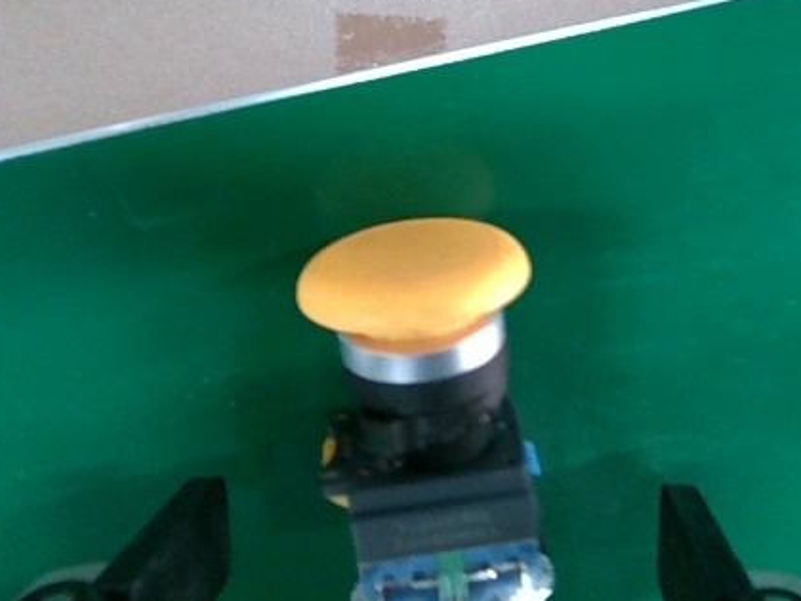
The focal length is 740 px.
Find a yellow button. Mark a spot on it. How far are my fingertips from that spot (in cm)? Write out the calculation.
Where the fingertips would meet: at (450, 502), depth ≈ 16.4 cm
Yellow button: at (407, 287), depth ≈ 12.3 cm
Ahead = object depth - fingertip depth = 12.3 - 16.4 = -4.1 cm
Right of the fingertips ≈ -0.4 cm
Down from the fingertips ≈ -5.1 cm
Total distance = √(ahead² + right² + down²) = √((-4.1)² + (-0.4)² + (-5.1)²) = 6.6 cm
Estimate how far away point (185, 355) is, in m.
0.140
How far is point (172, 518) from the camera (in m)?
0.131
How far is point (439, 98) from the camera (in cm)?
13.5
